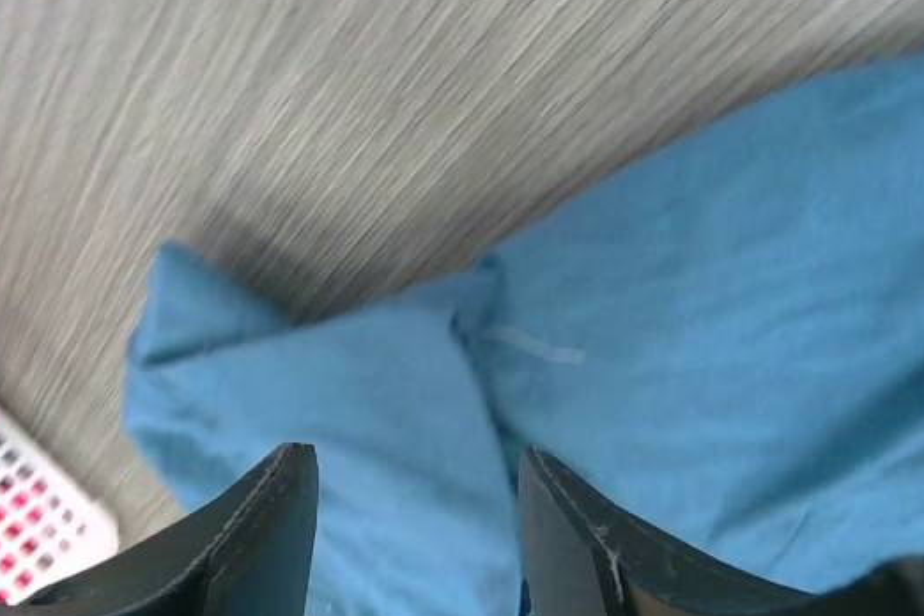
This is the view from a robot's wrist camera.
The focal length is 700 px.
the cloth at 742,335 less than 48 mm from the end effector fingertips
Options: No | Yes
No
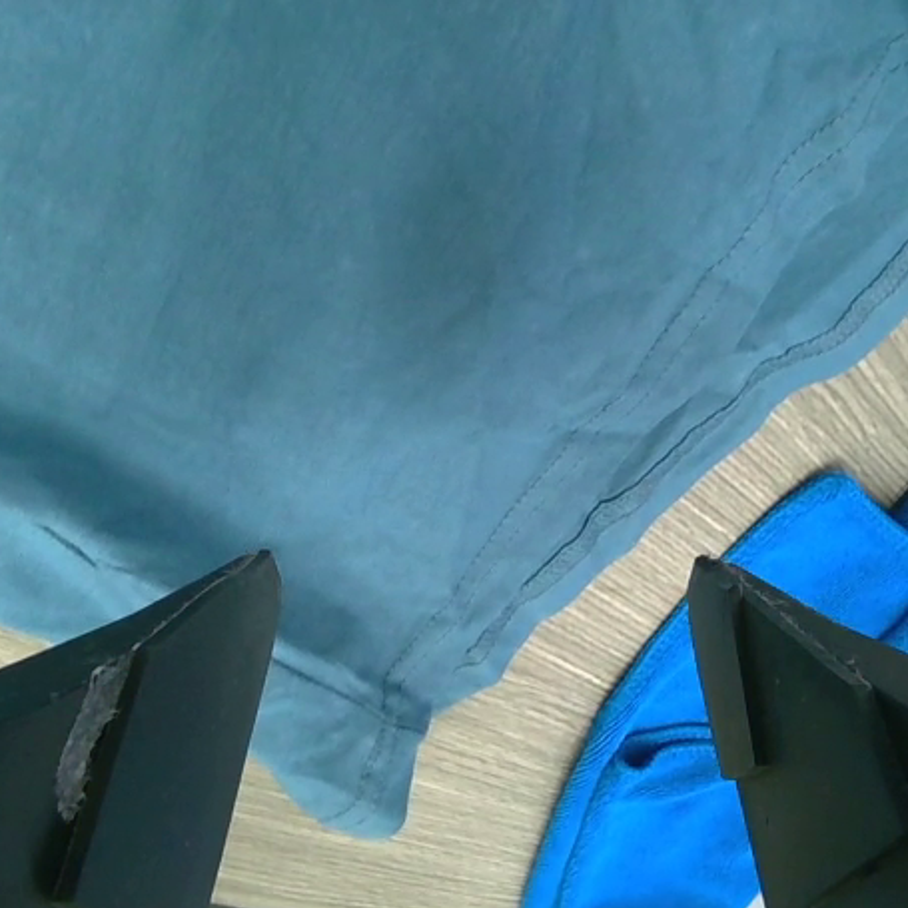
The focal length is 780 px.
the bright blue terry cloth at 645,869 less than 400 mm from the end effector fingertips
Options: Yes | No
Yes
